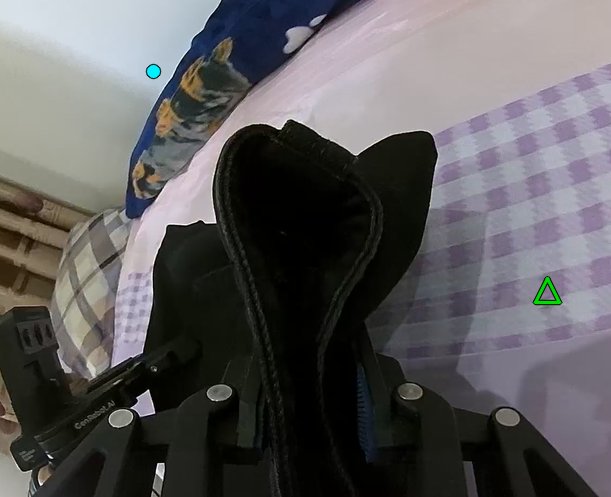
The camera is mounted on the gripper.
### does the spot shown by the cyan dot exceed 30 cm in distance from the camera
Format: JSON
{"answer": true}

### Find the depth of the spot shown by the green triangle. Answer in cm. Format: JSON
{"answer_cm": 12.4}

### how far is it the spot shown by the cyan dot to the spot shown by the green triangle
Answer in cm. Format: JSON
{"answer_cm": 71.0}

